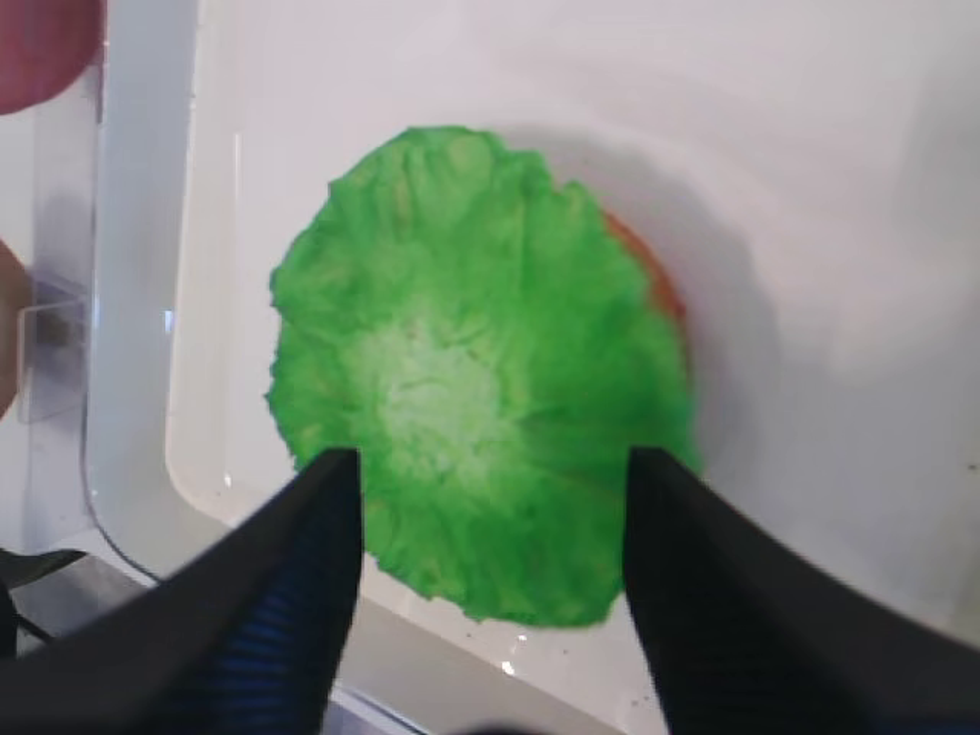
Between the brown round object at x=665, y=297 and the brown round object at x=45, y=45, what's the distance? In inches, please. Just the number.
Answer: 7.4
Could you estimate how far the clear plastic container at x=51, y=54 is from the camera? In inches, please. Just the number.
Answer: 8.5
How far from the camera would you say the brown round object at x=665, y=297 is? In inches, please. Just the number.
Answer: 6.2
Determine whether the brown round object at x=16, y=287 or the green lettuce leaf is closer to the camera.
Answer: green lettuce leaf
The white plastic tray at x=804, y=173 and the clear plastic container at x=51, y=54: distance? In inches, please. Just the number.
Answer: 8.1
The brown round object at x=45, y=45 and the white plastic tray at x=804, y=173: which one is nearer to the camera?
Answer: white plastic tray
